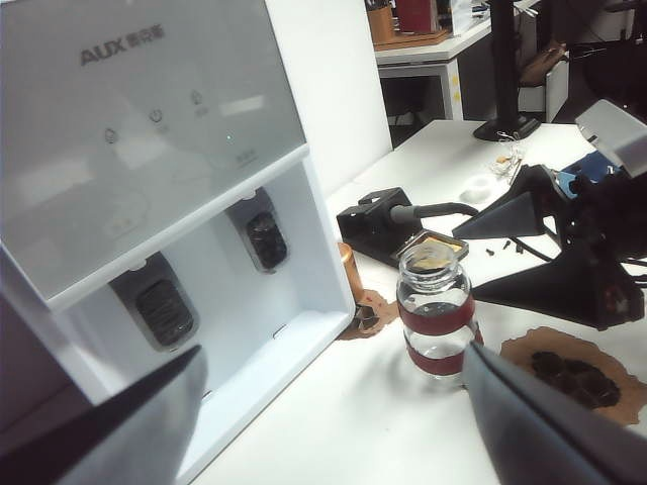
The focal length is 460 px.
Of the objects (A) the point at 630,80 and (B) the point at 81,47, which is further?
(A) the point at 630,80

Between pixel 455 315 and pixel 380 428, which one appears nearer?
pixel 455 315

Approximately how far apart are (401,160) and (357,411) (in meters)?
0.494

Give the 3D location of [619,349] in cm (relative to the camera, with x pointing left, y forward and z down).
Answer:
(-25.1, 40.3, 9.2)

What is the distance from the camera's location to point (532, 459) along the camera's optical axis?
8.0 centimetres

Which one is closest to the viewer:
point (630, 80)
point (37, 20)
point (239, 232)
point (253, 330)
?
point (37, 20)

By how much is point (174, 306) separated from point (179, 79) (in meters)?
0.167

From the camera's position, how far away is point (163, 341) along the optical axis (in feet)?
1.157

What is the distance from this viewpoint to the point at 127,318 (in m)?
0.346

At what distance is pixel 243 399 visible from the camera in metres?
0.441

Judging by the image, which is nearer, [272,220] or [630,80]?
[272,220]

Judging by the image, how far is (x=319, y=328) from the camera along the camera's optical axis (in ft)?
1.615

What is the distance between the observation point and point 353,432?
403 millimetres

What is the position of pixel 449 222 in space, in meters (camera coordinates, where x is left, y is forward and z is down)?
(-0.158, 0.621, -0.029)

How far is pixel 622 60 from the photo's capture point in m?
1.382

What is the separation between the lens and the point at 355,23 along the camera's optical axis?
0.726 m

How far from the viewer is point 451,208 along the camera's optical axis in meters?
0.472

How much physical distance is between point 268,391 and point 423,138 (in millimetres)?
573

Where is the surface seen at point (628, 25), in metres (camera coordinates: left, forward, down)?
(-1.197, 1.850, -0.884)

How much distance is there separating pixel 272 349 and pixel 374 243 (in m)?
0.200

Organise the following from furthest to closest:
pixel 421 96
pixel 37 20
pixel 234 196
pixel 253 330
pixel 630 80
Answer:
pixel 421 96 > pixel 630 80 > pixel 253 330 > pixel 234 196 > pixel 37 20

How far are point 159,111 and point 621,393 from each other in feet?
1.339

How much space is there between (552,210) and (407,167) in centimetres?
43.3
